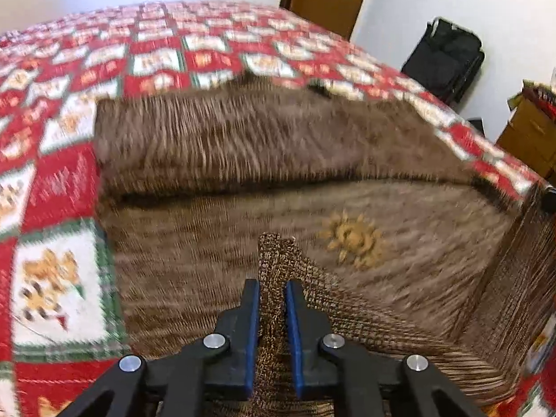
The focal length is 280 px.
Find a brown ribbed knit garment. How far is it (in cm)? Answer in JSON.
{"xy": [248, 177], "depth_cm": 20.4}
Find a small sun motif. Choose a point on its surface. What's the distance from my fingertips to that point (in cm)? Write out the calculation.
Where the fingertips would meet: pixel (269, 288), depth ≈ 13.1 cm
Small sun motif: pixel (357, 238), depth ≈ 20.1 cm
Forward = object depth - fingertip depth = 20.1 - 13.1 = 7.0 cm
Right of the fingertips ≈ 6.7 cm
Down from the fingertips ≈ -1.8 cm
Distance = √(forward² + right² + down²) = √(7.0² + 6.7² + (-1.8)²) = 9.9 cm
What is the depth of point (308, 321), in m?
0.090
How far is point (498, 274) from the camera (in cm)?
19.2
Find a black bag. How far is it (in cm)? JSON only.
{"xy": [446, 60], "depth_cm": 143.9}
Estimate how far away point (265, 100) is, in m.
0.293
